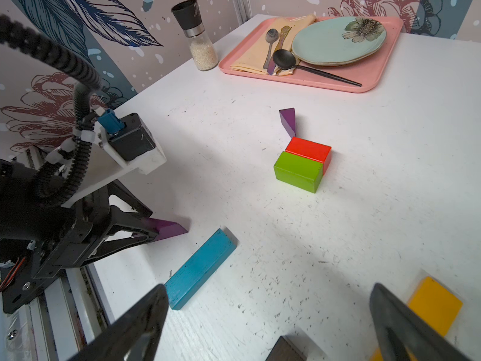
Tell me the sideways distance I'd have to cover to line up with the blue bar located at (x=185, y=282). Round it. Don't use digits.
Left ten centimetres
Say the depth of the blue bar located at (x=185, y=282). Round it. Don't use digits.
Twenty-three centimetres
